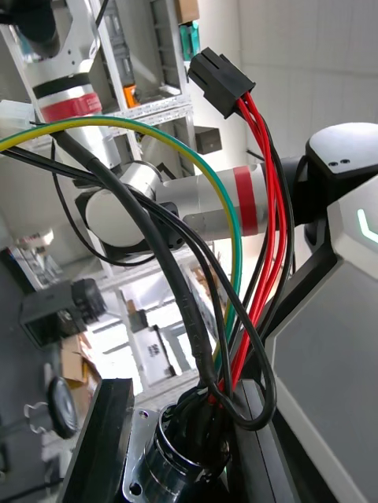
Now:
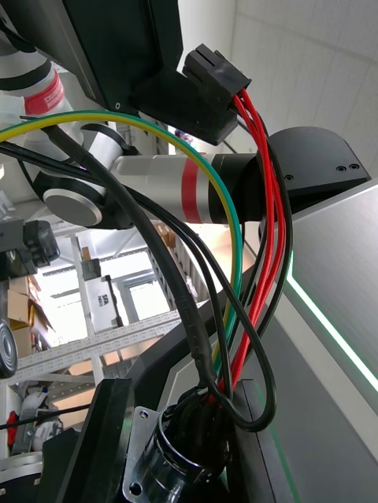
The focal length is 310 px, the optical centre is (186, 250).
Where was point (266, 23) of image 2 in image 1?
[272, 67]
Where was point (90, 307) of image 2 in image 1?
[142, 359]
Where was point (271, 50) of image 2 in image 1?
[281, 88]
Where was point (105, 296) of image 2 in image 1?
[154, 346]
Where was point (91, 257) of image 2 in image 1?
[137, 309]
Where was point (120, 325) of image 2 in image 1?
[174, 375]
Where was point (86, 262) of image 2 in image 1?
[132, 315]
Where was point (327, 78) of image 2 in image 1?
[341, 101]
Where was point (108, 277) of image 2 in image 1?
[155, 326]
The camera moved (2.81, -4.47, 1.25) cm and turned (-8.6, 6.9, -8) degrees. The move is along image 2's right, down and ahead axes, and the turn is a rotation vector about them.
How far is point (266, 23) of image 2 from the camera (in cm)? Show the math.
Same point in image 1: (272, 67)
Lens distortion: too large to triangulate
Depth by eye: about 224.1 cm
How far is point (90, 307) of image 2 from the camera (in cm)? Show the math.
Same point in image 1: (142, 359)
Lens distortion: small
With the camera's turn undone = (142, 359) rotated by (8.6, -6.9, 8) degrees = (94, 302)
Disparity in y = 302 - 307 = -5 px, too small to triangulate
Depth by eye: about 290.7 cm
